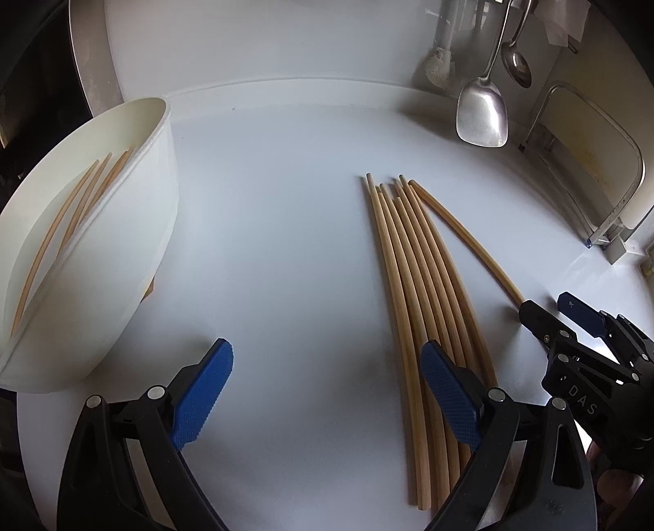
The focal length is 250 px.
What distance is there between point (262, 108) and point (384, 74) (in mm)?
176

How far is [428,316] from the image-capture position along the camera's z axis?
0.448ft

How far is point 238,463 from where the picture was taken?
0.093 metres

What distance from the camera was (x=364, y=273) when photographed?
0.154 meters

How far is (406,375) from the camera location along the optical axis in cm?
12.1

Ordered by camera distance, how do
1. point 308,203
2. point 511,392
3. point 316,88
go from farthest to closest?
point 316,88
point 308,203
point 511,392

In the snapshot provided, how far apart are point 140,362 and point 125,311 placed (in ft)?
0.107

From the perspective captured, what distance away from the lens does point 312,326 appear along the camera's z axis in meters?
0.135

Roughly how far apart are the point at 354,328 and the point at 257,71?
0.343 meters

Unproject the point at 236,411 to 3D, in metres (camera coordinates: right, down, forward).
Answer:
(-0.046, 0.071, 0.107)

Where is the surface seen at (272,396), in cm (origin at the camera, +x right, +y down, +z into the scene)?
(-2.7, 6.2, 11.4)

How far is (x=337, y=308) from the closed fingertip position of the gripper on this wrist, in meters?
0.019

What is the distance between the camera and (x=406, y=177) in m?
0.210

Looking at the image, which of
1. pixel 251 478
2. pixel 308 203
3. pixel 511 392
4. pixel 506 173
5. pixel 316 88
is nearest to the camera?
pixel 251 478

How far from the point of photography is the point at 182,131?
0.252 m

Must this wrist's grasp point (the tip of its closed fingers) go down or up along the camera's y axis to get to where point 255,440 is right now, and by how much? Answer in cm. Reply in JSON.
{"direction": "down", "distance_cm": 4.9}

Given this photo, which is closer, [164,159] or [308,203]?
[164,159]

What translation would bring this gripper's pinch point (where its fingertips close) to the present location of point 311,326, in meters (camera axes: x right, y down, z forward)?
(-0.008, -0.006, 0.004)

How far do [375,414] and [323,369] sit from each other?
36 mm

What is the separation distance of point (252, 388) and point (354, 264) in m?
0.095

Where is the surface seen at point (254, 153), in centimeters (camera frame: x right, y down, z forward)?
(-7.1, -11.7, 21.9)

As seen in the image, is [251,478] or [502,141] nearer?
[251,478]

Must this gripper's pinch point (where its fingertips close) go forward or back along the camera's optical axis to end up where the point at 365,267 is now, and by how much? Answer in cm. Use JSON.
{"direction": "forward", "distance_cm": 2.6}

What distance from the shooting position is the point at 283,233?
0.548 ft

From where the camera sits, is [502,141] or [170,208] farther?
[502,141]

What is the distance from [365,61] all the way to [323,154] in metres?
0.182

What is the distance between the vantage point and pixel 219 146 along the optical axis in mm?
227
